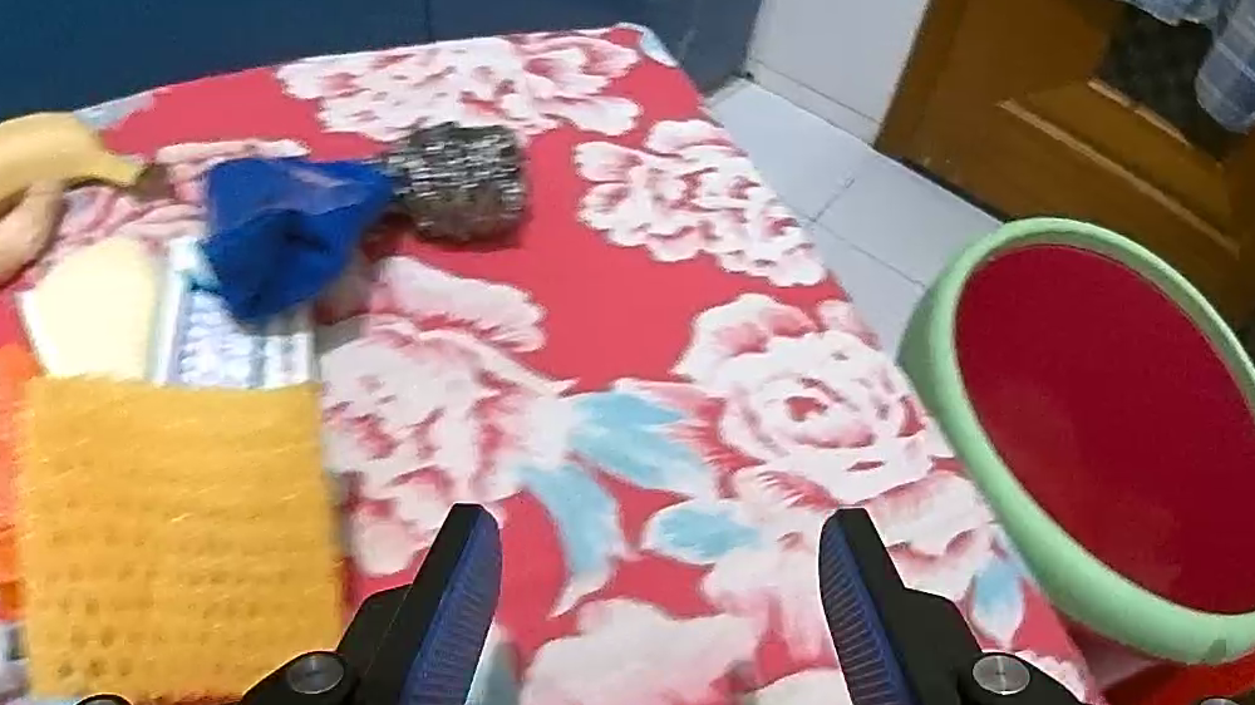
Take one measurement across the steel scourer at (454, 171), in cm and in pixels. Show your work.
True span ≈ 4.5 cm
Edge pixels: (451, 121), (460, 244)
Apparent span = √((460 − 451)² + (244 − 121)²) = 123 px
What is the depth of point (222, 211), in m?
0.20
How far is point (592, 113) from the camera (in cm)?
35.5
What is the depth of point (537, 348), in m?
0.26
